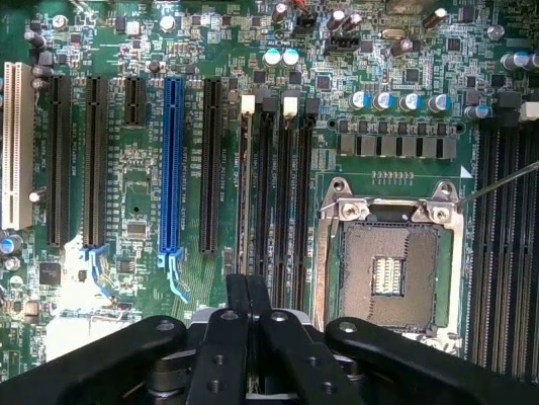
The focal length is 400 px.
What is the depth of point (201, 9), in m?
0.210
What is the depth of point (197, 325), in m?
0.111
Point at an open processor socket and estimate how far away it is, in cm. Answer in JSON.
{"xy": [392, 268], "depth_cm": 20.8}
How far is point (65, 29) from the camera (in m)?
0.214
